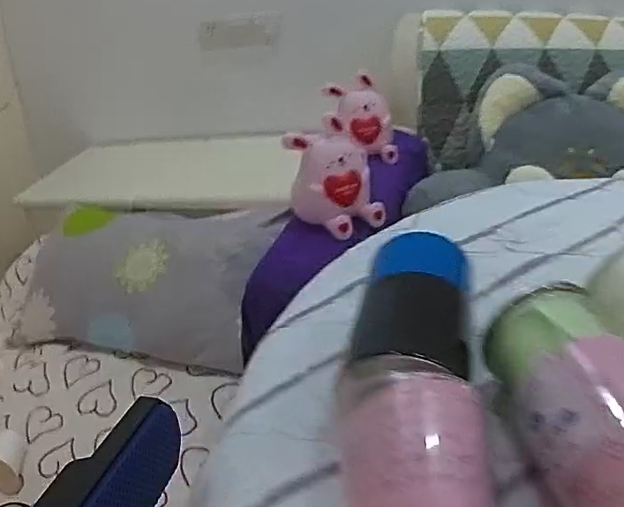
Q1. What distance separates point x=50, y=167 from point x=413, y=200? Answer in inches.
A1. 59.1 inches.

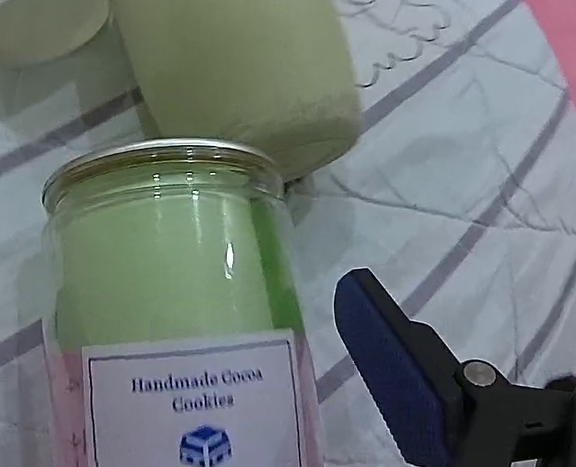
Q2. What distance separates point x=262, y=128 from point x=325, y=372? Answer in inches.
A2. 3.4 inches.

